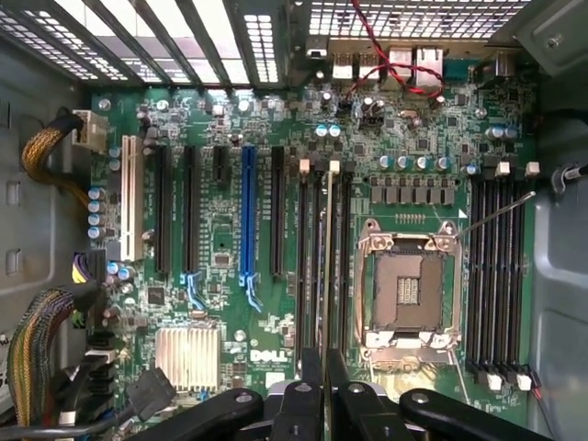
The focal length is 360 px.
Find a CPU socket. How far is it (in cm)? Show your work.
Pixel: (407, 288)
Edge pixels: (406, 370), (408, 234)
Apparent size = sqrt((408 - 406)^2 + (370 - 234)^2) = 136 px
Physical size ≈ 10.0 cm
Depth = focal length * physical size / apparent size = 360 * 10.0 / 136 = 26.5 cm
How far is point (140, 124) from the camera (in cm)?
25.9
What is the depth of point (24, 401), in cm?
18.3
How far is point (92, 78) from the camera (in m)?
0.245
